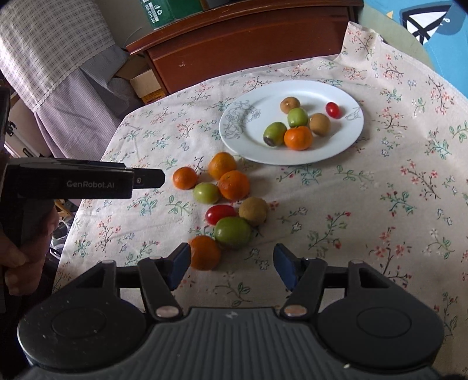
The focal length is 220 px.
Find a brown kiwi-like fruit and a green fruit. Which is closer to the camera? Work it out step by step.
Brown kiwi-like fruit: at (290, 102), depth ~ 27.5 cm
Green fruit: at (273, 135), depth ~ 24.5 cm
Compare the depths: 24.5 < 27.5
Closer: green fruit
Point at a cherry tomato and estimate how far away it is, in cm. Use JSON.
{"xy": [332, 108], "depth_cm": 25.6}
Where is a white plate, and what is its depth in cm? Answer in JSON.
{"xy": [244, 122], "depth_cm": 31.1}
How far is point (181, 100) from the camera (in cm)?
43.3
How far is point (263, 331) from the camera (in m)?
0.049
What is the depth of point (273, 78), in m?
0.363
